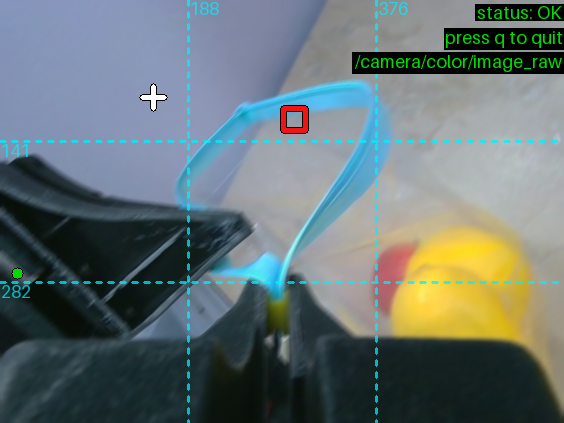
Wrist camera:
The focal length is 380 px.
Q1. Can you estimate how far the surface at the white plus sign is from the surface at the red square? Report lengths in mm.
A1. 217 millimeters

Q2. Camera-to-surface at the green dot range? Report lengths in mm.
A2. 158 millimeters

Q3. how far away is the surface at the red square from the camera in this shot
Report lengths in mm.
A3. 618 millimeters

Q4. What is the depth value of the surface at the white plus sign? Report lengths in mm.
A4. 563 millimeters

